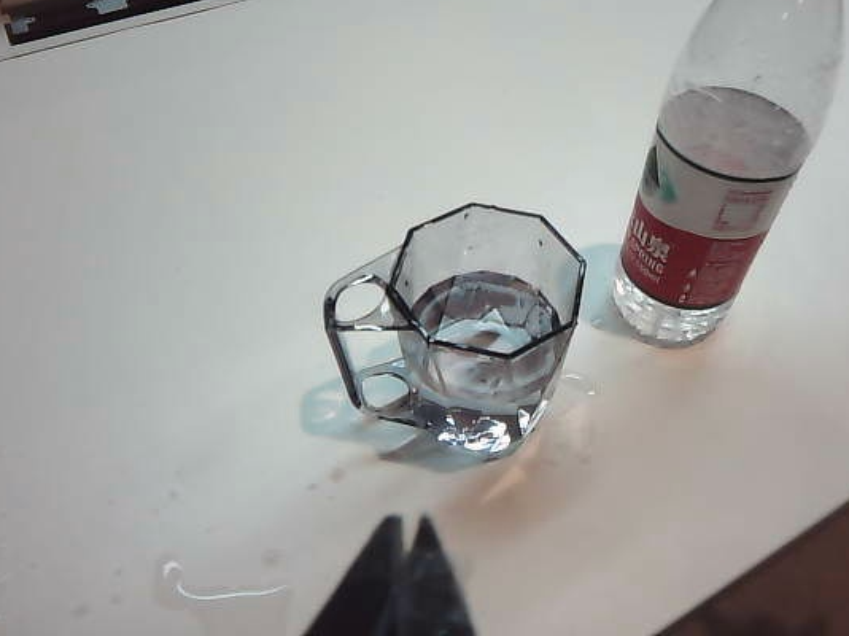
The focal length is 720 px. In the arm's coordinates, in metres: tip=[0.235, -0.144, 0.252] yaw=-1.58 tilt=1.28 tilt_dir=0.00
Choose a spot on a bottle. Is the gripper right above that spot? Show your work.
Bottle: pixel (735, 129)
Going straight down, the gripper lands: below the picture
Gap right in the picture ≈ 0.111 m
Gap up in the picture ≈ 0.208 m
Picture right, in the arm's axes = (cos(yaw), sin(yaw)) = (cos(-1.58), sin(-1.58)) = (-0.009, -1.000)
Picture up, in the arm's axes = (-sin(yaw), cos(yaw)) = (1.000, -0.009)
Move = gap right * picture right + gap up * picture up = 0.111 * (-0.009, -1.000) + 0.208 * (1.000, -0.009) = (0.207, -0.113) m
Goal = tip + move = (0.235, -0.144) + (0.207, -0.113) = (0.442, -0.257) m
Length of the move = sqrt(0.207^2 + (-0.113)^2) = 0.236 m
Lined up (within 0.02 m)? 0.236 >= 0.02, so no
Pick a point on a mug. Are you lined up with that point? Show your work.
Mug: pixel (479, 328)
Going straight down, the gripper lands: below the picture
Gap right in the picture ≈ 0.008 m
Gap up in the picture ≈ 0.189 m
Picture right, in the arm's axes = (cos(yaw), sin(yaw)) = (cos(-1.58), sin(-1.58)) = (-0.009, -1.000)
Picture up, in the arm's axes = (-sin(yaw), cos(yaw)) = (1.000, -0.009)
Move = gap right * picture right + gap up * picture up = 0.008 * (-0.009, -1.000) + 0.189 * (1.000, -0.009) = (0.189, -0.010) m
Goal = tip + move = (0.235, -0.144) + (0.189, -0.010) = (0.424, -0.154) m
Length of the move = sqrt(0.189^2 + (-0.010)^2) = 0.189 m
Lined up (within 0.02 m)? 0.189 >= 0.02, so no
